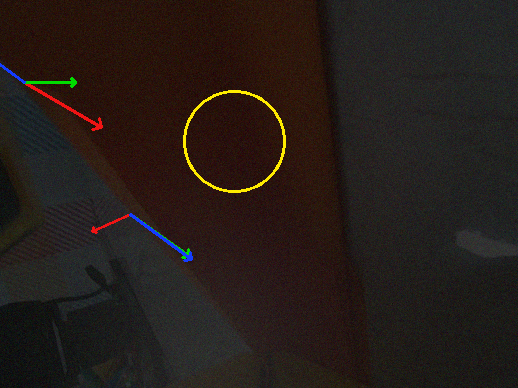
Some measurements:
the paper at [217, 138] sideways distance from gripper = Left: 0.9 cm.
